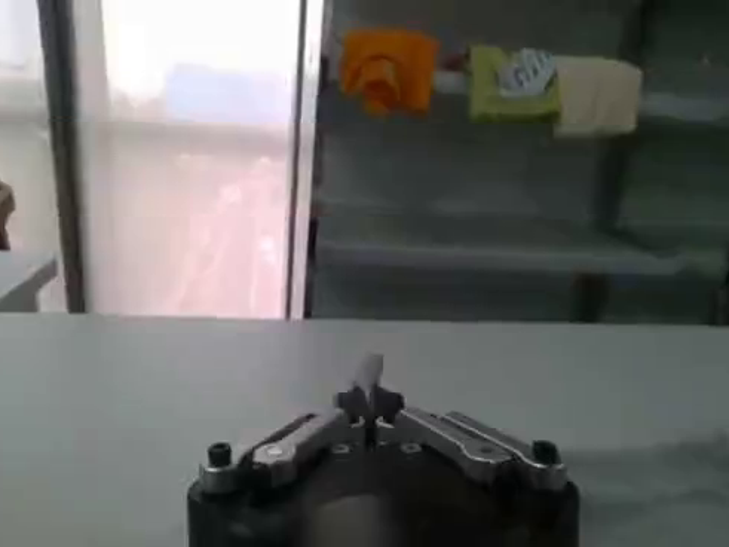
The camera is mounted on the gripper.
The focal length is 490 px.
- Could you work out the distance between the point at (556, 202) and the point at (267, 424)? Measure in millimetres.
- approx. 1406 mm
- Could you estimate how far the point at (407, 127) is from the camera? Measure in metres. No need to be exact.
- approx. 1.38 m
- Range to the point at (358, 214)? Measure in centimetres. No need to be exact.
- approx. 131 cm
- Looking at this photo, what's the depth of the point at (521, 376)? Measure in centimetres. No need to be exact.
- approx. 45 cm
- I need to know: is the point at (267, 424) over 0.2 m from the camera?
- yes
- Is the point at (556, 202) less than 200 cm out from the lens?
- yes
